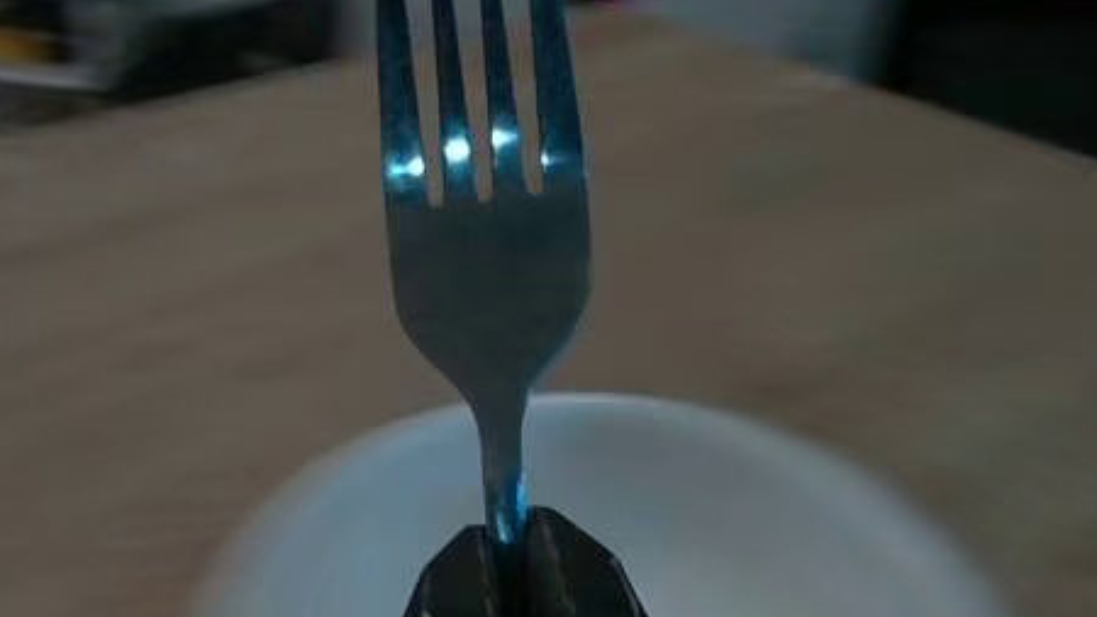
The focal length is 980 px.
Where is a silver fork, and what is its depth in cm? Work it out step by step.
Position in the image: (486, 269)
Opposite edges: (385, 206), (584, 187)
Apparent size = sqrt((584 - 385)^2 + (206 - 187)^2) = 200 px
Actual size ≈ 2.4 cm
Distance = focal length * actual size / apparent size = 980 * 2.4 / 200 = 11.8 cm
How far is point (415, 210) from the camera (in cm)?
12.1
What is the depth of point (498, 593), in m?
0.087
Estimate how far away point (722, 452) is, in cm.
25.1
